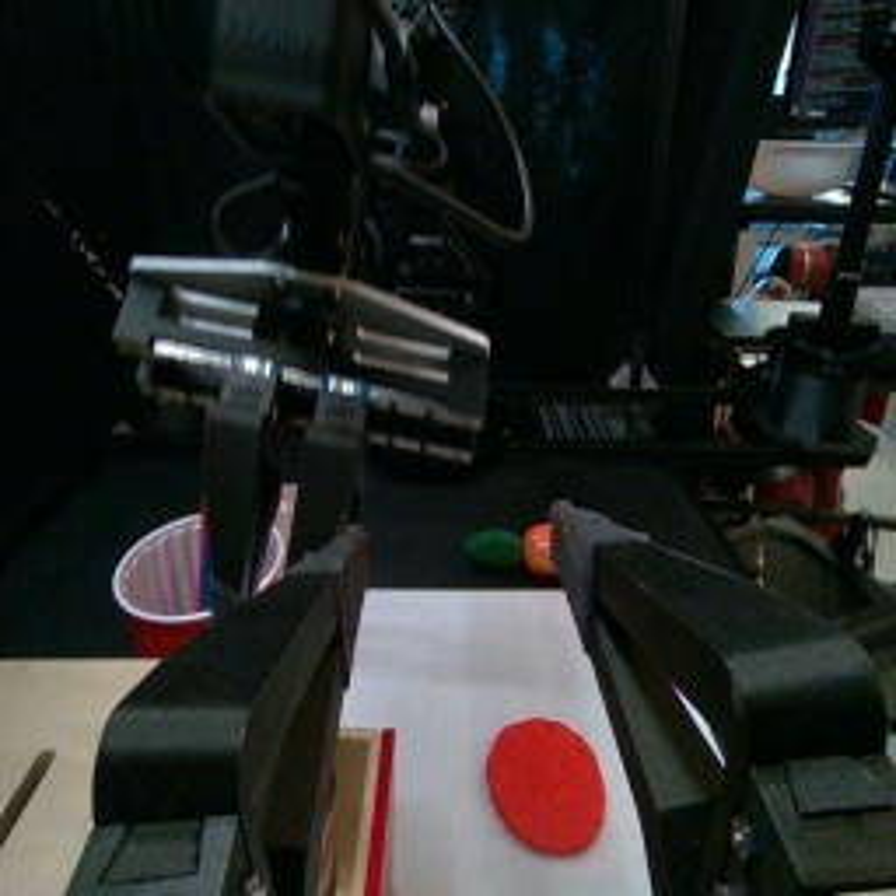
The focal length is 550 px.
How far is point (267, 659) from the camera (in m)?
0.08
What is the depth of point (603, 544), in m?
0.12
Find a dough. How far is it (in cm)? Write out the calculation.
Pixel: (544, 778)
Endpoints: (488, 787), (603, 787)
Size in the image = 603 - 488 = 115 px
Physical size ≈ 8.0 cm
Depth = focal length * physical size / size in the image = 550 * 8.0 / 115 = 38.3 cm
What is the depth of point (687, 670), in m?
0.08
